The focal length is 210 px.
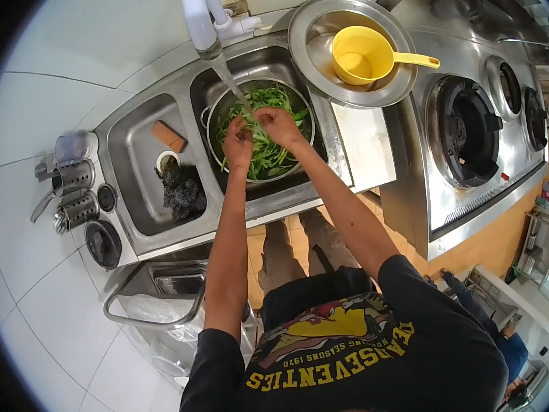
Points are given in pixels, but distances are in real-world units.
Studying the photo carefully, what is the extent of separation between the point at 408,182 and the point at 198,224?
661 mm

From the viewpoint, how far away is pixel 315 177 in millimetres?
368

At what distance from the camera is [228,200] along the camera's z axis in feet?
1.34

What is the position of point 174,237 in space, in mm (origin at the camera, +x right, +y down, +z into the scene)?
(-327, 100, 629)

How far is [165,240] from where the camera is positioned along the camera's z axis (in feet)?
2.07

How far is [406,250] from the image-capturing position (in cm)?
132.0

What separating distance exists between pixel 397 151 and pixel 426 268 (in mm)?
1399

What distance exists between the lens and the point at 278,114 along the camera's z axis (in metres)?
0.40

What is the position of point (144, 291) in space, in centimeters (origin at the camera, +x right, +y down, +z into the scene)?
(-70.4, 44.5, 90.2)

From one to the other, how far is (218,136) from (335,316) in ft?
1.92

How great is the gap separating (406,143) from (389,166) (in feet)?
0.29

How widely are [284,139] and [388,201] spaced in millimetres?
569

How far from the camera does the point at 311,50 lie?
45.6 centimetres

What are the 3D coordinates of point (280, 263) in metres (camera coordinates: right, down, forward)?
(0.017, 0.197, 0.701)

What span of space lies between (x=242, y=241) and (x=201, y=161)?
0.970 ft

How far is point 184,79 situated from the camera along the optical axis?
48.0 centimetres

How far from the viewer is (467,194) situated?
514mm

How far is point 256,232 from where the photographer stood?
1.44 meters
